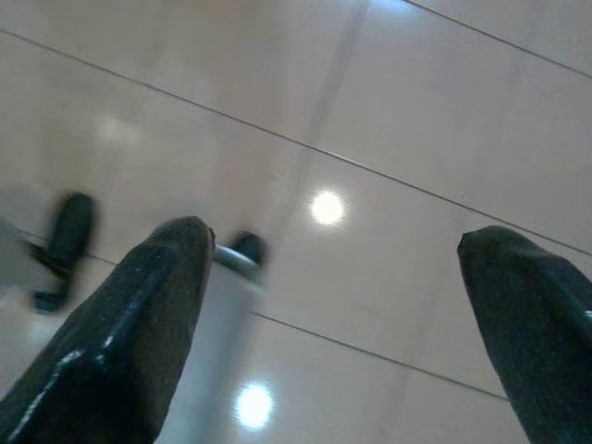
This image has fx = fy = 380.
How much distance separates the camera from the spot at pixel (178, 311)? Reply in plain English. -> The estimated depth of the spot at pixel (178, 311) from the camera is 7.5 cm.
closest to cam between the spot at pixel (319, 64) and the spot at pixel (567, 386)? Reply in plain English. -> From the camera's viewpoint, the closer of the spot at pixel (319, 64) and the spot at pixel (567, 386) is the spot at pixel (567, 386).
what depth is the spot at pixel (564, 420) at
Reply in plain English. -> The depth of the spot at pixel (564, 420) is 6.4 cm.
distance from camera to the spot at pixel (189, 229)? Reply in plain English. -> Looking through the camera, the spot at pixel (189, 229) is about 8.6 cm away.
Guess how far the spot at pixel (494, 150) is from the lens. Reply in plain English. -> The spot at pixel (494, 150) lies at roughly 67.4 cm from the camera.
In this image, is the spot at pixel (429, 176) over 40 cm away from the camera? -> yes
The spot at pixel (189, 229) and the spot at pixel (178, 311): distance? Reply in plain English. -> The real-world distance between the spot at pixel (189, 229) and the spot at pixel (178, 311) is approximately 2.0 cm.
